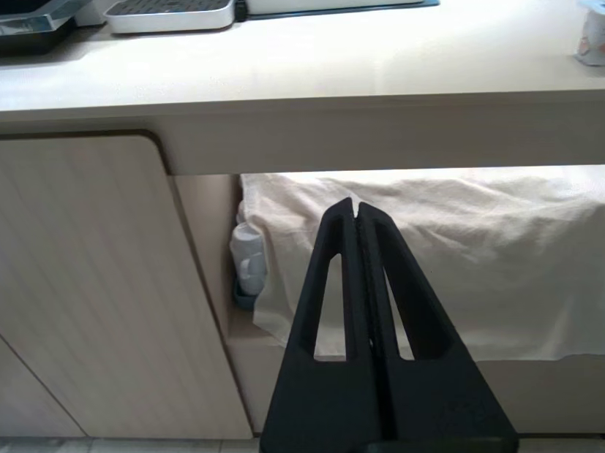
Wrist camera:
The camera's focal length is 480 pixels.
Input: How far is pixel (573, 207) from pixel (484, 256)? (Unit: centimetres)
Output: 16.8 cm
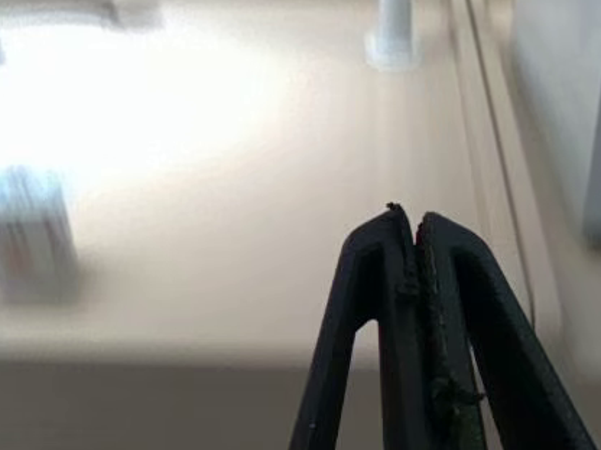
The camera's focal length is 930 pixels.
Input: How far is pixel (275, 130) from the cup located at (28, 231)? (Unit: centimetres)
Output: 26.7 cm
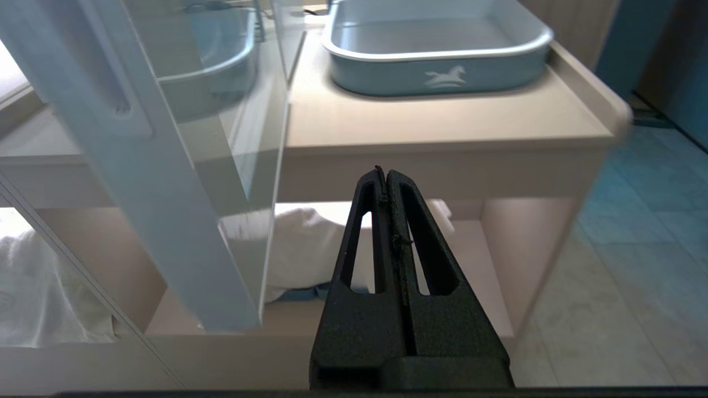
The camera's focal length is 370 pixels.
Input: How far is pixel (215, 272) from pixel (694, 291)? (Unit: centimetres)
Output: 164.3 cm
